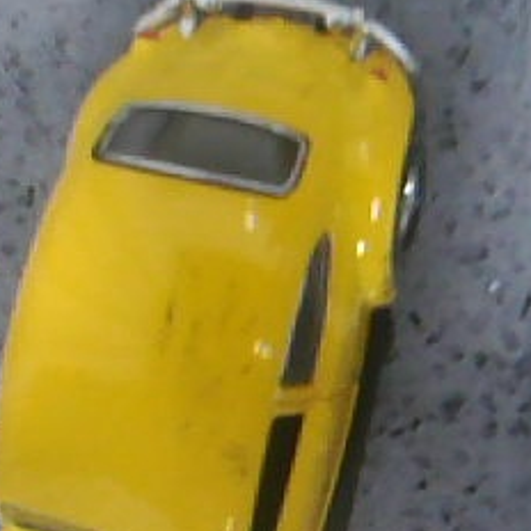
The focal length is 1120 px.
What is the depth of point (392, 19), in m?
0.161
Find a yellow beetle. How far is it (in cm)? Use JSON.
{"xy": [234, 207], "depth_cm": 13.1}
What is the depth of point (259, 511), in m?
0.130
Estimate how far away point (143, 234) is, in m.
0.133
